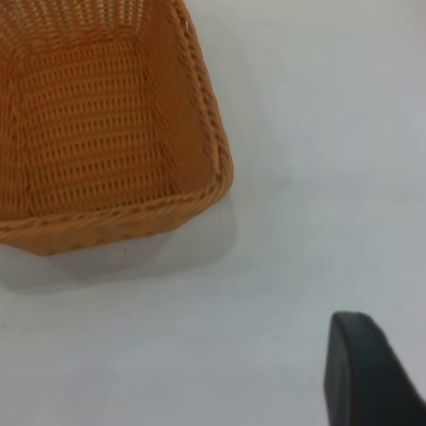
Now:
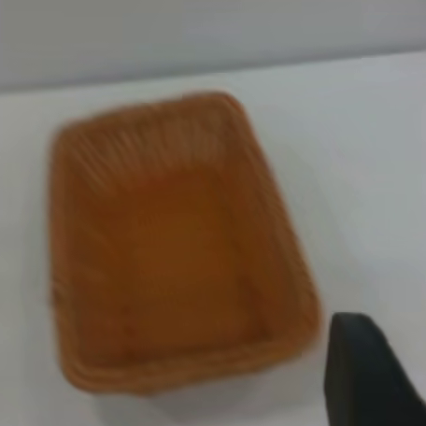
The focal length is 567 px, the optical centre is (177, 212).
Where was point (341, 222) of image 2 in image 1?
[256, 89]
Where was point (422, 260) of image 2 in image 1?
[332, 127]
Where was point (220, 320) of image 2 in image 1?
[127, 182]
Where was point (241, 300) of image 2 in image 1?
[150, 162]
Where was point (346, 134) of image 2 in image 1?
[267, 0]
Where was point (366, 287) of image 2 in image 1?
[276, 152]
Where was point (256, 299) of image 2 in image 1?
[165, 161]
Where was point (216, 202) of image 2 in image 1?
[128, 62]
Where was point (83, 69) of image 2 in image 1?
out of view
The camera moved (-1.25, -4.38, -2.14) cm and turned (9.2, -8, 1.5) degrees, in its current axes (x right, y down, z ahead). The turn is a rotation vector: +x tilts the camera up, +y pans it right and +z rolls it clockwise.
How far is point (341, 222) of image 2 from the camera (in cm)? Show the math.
Match in image 1: (256, 89)
Lens distortion: small
Without the rotation = (256, 89) rotated by (-9.2, 8, -1.5) degrees = (334, 177)
Shift in y = 177 - 222 = -45 px
Pixels from centre = 177 - 212 = -35 px
Depth = (focal length * move down - pixels from centre * move ahead) / shift = (567 * (-4.38) - (-35) * (-2.14)) / (-45) = (-2483.46 - 74.9) / (-45) = -2558.36 / (-45) = 56.9 cm
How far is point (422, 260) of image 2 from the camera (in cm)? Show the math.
Match in image 1: (332, 127)
Lens distortion: small
Without the rotation = (332, 127) rotated by (-9.2, 8, -1.5) degrees = (418, 212)
Shift in y = 212 - 260 = -48 px
Pixels from centre = 212 - 212 = 0 px
Depth = (focal length * move down - pixels from centre * move ahead) / shift = (567 * (-4.38) - 0 * (-2.14)) / (-48) = (-2483.46 - 0) / (-48) = -2483.46 / (-48) = 51.7 cm
